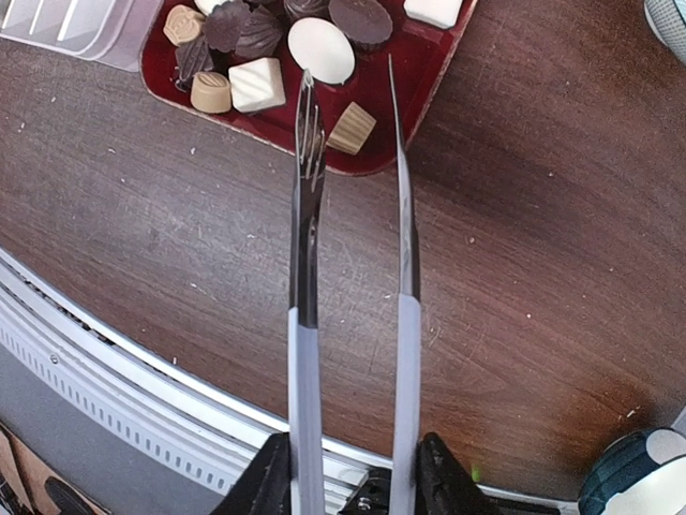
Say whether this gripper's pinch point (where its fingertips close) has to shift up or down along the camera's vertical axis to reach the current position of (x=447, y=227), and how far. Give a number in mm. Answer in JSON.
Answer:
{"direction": "up", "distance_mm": 69}

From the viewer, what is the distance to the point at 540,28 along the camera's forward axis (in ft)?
0.521

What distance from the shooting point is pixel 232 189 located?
20.6 centimetres

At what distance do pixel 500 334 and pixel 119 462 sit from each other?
0.392 m

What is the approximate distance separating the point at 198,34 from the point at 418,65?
0.406ft

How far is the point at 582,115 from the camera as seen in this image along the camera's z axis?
0.168 metres

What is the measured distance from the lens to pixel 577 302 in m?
0.197

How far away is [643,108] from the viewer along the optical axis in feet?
0.524

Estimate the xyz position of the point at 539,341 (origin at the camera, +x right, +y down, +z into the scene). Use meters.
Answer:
(0.123, 0.055, 0.207)

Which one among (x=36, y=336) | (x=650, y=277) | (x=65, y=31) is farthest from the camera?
(x=36, y=336)

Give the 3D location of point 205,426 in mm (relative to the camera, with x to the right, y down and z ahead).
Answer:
(-116, 140, 259)

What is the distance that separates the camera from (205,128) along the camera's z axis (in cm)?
19.8

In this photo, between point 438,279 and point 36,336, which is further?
point 36,336

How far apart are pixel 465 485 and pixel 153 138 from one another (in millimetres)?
239

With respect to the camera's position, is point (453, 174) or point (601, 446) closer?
point (453, 174)

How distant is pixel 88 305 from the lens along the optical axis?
0.245 meters

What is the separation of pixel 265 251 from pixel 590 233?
19.7 centimetres

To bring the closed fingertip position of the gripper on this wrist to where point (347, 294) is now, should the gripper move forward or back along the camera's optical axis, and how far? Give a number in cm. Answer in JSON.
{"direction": "forward", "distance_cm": 12.1}

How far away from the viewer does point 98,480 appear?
316mm

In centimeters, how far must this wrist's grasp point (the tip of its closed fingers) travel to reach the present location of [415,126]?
14.0

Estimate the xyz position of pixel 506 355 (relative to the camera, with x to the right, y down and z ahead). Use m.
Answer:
(0.101, 0.064, 0.212)

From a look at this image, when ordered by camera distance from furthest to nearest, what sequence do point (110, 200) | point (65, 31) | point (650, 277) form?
point (110, 200) → point (650, 277) → point (65, 31)

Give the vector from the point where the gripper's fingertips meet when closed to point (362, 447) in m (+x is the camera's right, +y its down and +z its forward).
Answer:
(0.009, 0.088, 0.152)

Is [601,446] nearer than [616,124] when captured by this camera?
No

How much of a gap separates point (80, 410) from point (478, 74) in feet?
1.457

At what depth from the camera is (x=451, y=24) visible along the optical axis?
0.491ft

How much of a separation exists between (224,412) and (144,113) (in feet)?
0.731
